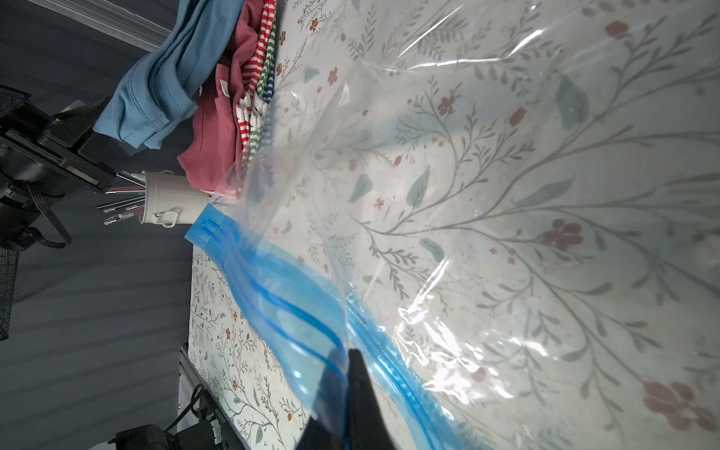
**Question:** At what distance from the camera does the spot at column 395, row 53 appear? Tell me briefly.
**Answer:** It's roughly 214 mm from the lens.

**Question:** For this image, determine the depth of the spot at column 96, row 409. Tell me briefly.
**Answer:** Roughly 560 mm from the viewpoint.

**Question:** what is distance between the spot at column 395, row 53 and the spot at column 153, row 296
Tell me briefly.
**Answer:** 728 mm or so.

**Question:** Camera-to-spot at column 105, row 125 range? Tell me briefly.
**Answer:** Roughly 292 mm from the viewpoint.

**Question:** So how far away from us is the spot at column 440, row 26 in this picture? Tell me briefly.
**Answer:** The depth is 186 mm.

